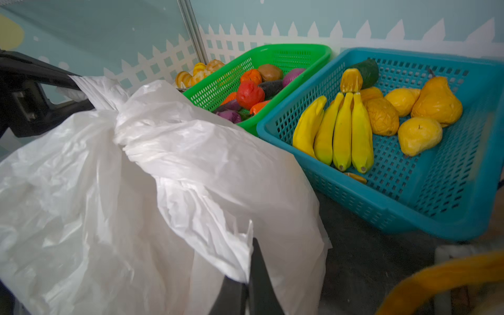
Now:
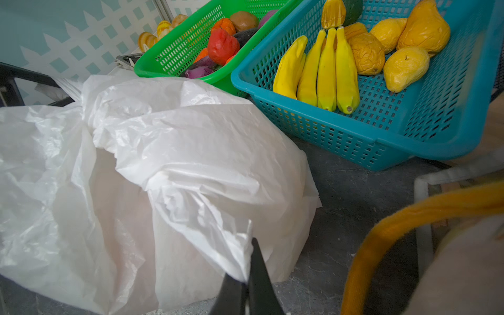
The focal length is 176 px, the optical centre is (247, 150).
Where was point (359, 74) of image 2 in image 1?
[374, 134]
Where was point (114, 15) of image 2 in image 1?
[161, 56]
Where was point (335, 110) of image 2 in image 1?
[350, 167]
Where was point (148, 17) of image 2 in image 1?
[187, 59]
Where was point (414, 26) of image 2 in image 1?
[427, 99]
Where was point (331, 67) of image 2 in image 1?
[347, 125]
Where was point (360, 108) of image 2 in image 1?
[375, 166]
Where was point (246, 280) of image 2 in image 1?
on the gripper
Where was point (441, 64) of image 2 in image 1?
[454, 136]
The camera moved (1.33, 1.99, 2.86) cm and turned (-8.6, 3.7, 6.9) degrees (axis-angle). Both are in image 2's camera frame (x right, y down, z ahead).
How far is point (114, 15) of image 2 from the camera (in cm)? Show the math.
Same point in image 1: (161, 56)
Lens distortion: small, but non-square pixels can throw off triangulation
Estimated depth ≈ 58.1 cm
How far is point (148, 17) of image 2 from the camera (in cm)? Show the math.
Same point in image 1: (187, 59)
Lens distortion: small, but non-square pixels can throw off triangulation
Estimated depth ≈ 66.4 cm
